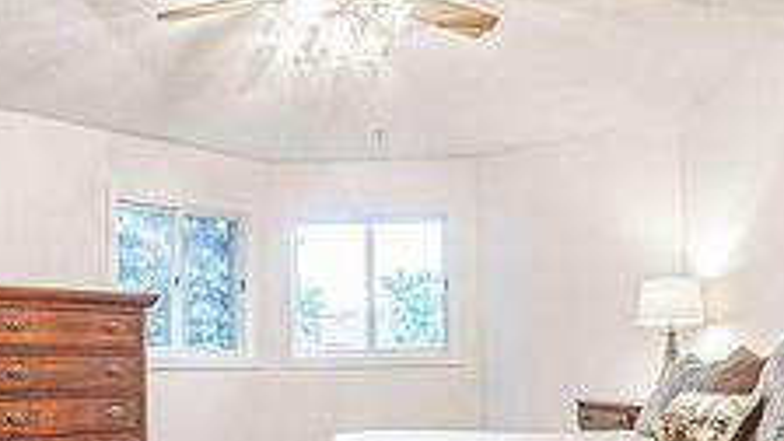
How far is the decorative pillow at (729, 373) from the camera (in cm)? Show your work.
Edge pixels: (700, 387), (765, 358)
True size ≈ 27.2 cm
Apparent size = √((765 − 700)² + (387 − 358)²) = 71 px
Focal length ≈ 1000 px
Depth = focal length × true size / apparent size = 1000 × 27.2 / 71 = 383.1 cm
